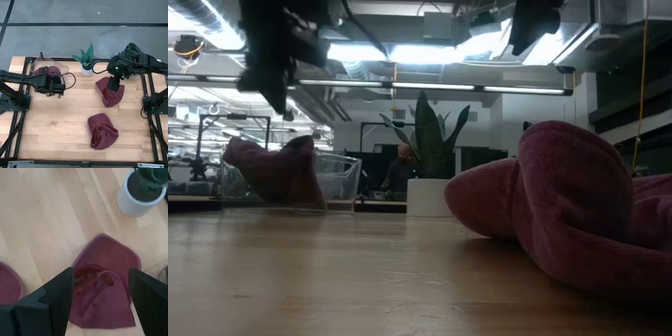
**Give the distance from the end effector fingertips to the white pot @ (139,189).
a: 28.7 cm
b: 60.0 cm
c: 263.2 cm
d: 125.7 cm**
a

